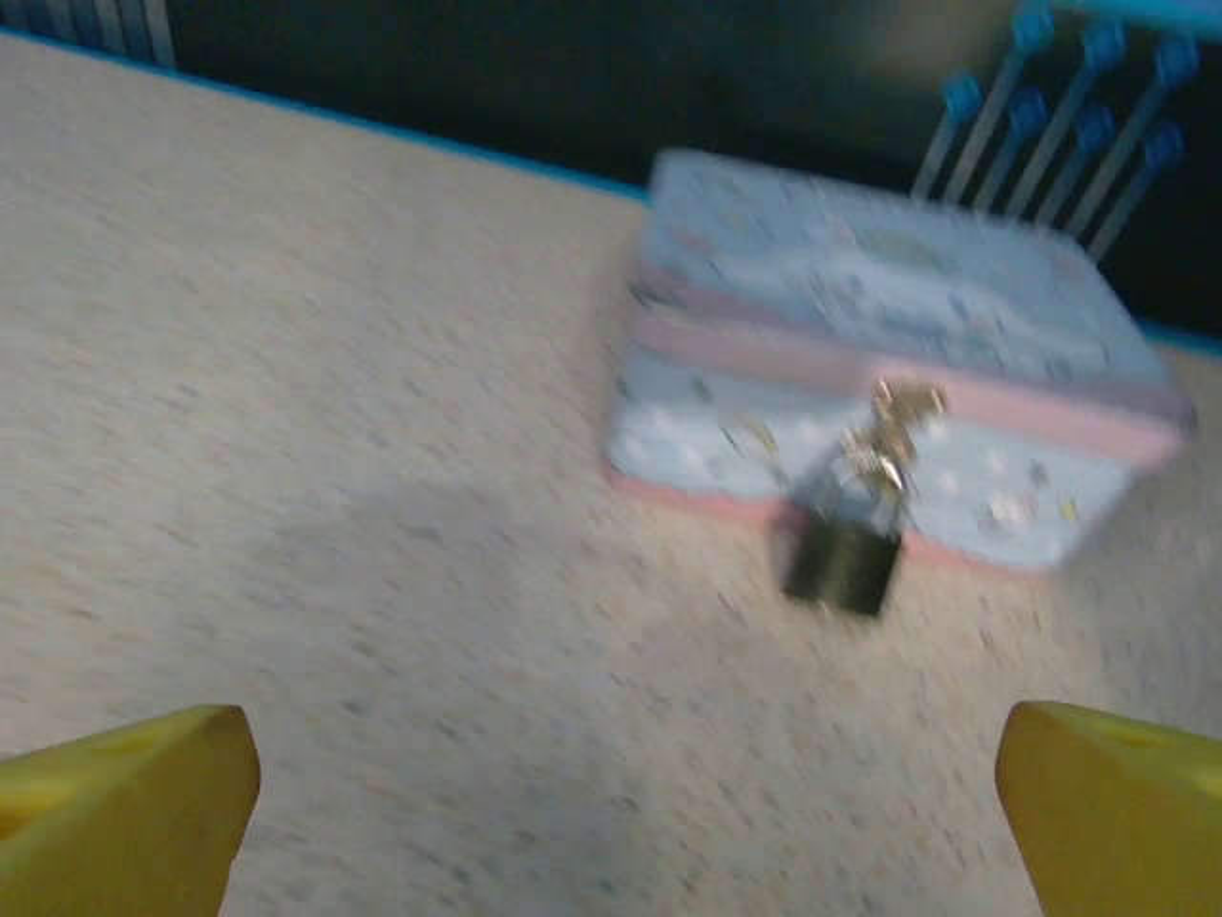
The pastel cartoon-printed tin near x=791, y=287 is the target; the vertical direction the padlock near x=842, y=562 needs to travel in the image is up.
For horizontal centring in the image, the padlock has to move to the left.
